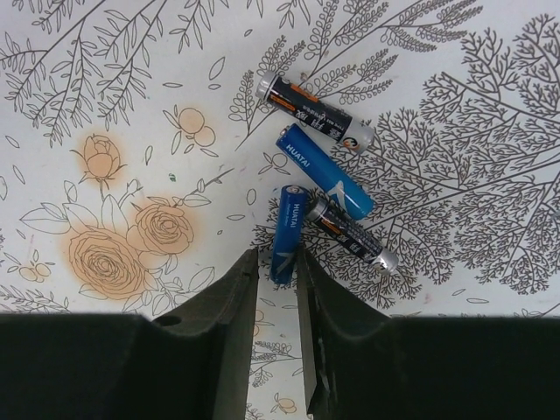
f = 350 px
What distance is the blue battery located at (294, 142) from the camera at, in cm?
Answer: 12.0 cm
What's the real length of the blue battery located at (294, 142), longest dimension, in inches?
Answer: 1.7 in
